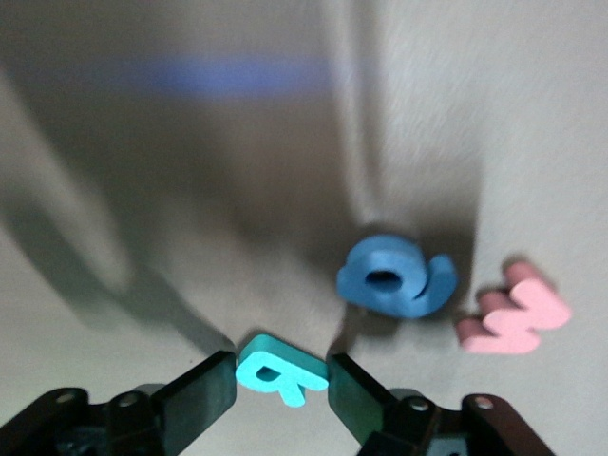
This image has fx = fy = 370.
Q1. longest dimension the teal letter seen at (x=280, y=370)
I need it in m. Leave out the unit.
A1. 0.035

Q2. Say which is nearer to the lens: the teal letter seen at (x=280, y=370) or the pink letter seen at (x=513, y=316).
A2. pink letter

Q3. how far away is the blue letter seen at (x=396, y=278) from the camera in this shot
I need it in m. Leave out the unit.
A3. 0.113

